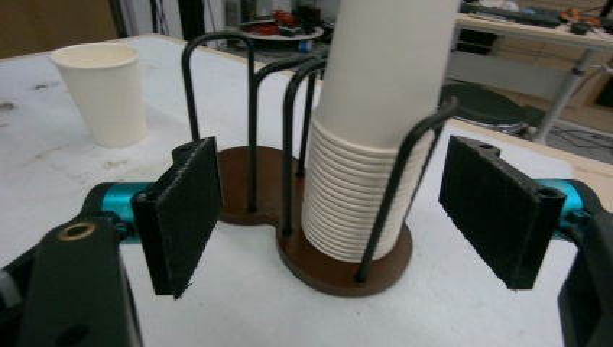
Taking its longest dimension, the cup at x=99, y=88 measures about 4.2 in.
